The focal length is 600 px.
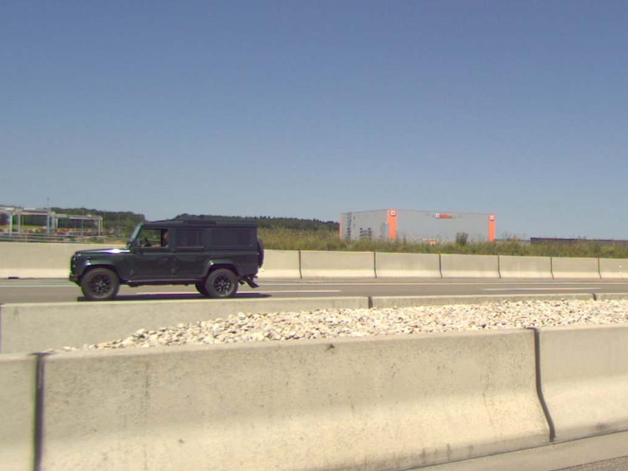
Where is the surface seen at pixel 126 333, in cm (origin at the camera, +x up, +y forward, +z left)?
(-88, 589, 170)

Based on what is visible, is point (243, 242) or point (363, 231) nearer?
point (243, 242)

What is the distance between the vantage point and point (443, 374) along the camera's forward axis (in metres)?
4.39

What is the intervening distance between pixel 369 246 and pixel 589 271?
1247 centimetres

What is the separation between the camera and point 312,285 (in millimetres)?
20668

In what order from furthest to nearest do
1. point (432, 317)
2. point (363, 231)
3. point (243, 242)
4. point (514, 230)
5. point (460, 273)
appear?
point (514, 230), point (363, 231), point (460, 273), point (243, 242), point (432, 317)

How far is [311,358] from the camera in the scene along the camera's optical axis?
160 inches

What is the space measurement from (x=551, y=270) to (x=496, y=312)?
26.8m

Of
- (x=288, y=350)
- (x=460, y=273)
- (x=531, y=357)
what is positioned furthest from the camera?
(x=460, y=273)

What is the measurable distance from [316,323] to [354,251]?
21253 millimetres

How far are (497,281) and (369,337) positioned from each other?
71.1 feet

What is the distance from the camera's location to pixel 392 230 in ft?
106

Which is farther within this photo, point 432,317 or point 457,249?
point 457,249

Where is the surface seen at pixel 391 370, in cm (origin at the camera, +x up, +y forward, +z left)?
(-92, 424, -56)

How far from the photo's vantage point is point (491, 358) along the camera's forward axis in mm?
4571

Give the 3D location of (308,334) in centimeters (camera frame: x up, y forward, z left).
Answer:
(-77, 493, 3)

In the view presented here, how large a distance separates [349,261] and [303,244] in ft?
32.5

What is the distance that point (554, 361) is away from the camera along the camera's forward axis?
15.6 ft

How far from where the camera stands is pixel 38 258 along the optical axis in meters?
22.3

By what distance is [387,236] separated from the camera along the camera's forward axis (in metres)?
32.2

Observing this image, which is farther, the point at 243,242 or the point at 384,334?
the point at 243,242

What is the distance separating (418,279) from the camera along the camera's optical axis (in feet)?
82.9

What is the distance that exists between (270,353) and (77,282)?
18.2 meters
